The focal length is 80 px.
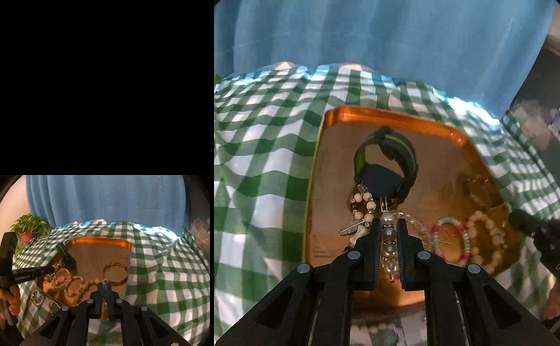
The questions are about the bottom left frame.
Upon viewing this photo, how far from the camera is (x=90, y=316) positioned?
0.065 metres

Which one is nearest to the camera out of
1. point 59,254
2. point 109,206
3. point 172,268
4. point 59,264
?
point 172,268

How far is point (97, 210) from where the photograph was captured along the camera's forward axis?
1.405 feet

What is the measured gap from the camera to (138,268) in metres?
0.192

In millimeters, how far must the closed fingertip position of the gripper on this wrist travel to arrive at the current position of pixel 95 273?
75

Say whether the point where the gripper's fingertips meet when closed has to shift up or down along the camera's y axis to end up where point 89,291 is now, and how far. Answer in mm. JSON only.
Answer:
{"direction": "down", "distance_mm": 21}

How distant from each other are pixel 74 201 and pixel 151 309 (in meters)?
0.614

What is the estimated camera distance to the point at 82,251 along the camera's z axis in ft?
0.897

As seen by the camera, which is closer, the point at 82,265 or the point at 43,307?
the point at 43,307

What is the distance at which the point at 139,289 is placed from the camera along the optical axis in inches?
5.84

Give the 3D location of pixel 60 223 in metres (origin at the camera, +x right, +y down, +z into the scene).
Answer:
(-0.346, -0.314, 0.503)

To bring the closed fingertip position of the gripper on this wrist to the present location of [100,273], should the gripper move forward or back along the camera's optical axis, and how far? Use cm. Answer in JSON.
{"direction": "forward", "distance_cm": 6.9}

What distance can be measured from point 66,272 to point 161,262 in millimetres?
262

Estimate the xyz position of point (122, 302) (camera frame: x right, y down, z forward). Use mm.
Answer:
(18, 39, 75)

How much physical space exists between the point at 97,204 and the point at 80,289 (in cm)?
47.8

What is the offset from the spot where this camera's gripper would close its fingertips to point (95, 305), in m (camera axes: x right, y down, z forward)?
(-0.011, 0.006, -0.053)

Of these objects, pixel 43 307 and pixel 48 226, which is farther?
pixel 48 226

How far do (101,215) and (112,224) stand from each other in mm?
118

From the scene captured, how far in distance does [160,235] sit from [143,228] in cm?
10.2

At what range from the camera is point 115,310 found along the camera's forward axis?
6.9 cm

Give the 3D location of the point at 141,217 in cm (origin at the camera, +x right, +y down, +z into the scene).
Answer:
(18.3, -23.2, 32.5)

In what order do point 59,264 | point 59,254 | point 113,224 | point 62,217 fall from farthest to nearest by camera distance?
point 62,217 → point 113,224 → point 59,254 → point 59,264

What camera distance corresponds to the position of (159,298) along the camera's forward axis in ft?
0.417

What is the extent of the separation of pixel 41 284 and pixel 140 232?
0.431 metres

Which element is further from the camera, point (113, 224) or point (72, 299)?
point (113, 224)

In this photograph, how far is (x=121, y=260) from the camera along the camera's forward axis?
0.221 metres

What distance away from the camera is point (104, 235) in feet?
1.111
